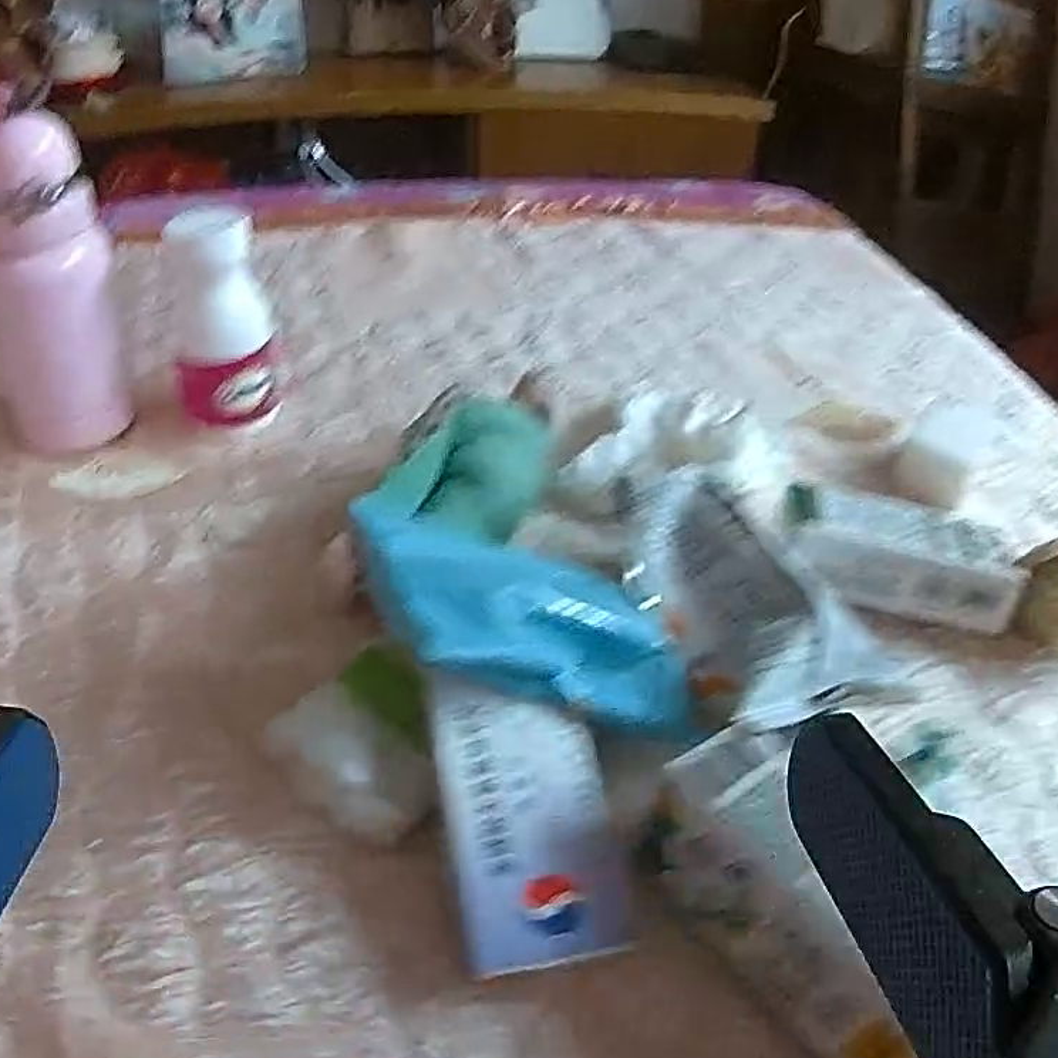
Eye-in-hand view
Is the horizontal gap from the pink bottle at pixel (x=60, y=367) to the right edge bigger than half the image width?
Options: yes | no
yes
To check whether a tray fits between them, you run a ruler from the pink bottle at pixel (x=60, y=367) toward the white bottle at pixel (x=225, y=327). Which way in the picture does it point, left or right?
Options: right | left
right
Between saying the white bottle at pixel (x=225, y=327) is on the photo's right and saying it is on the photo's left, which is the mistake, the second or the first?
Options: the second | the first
the first
